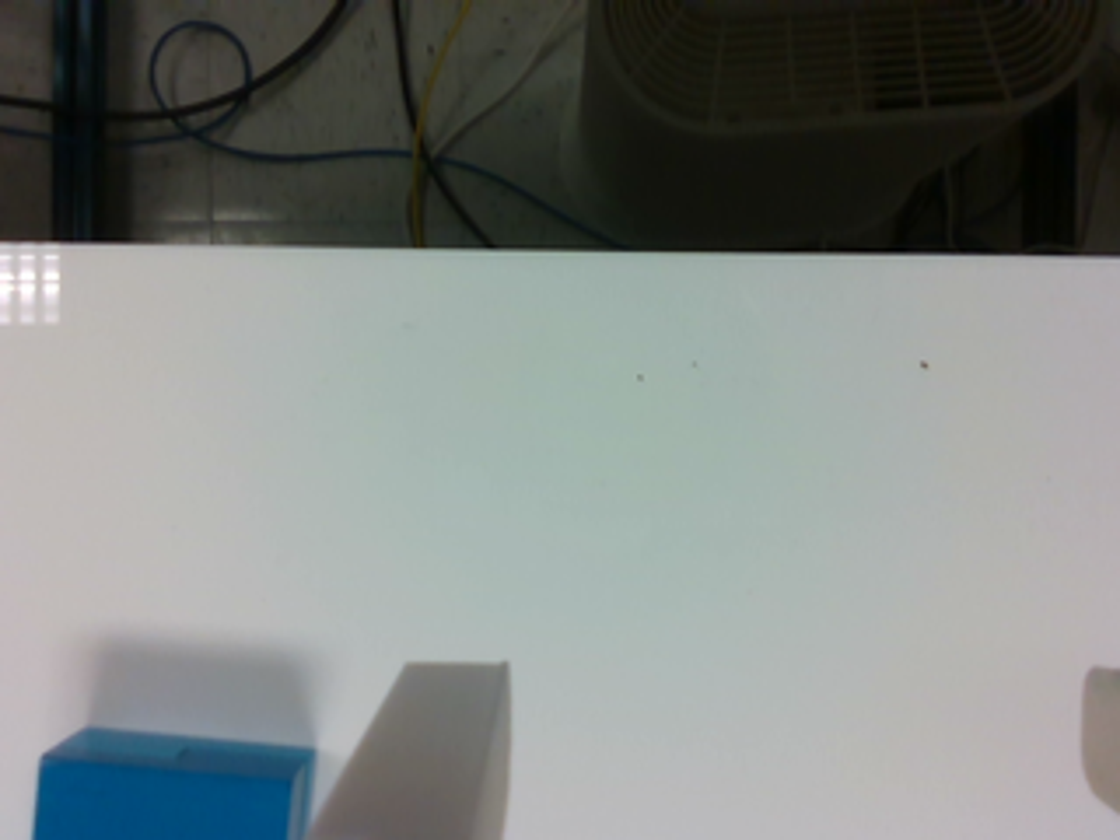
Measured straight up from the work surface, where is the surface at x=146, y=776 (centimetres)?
2.7 centimeters

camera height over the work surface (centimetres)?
33.1 centimeters

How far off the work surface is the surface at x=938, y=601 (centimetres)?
0.0 centimeters

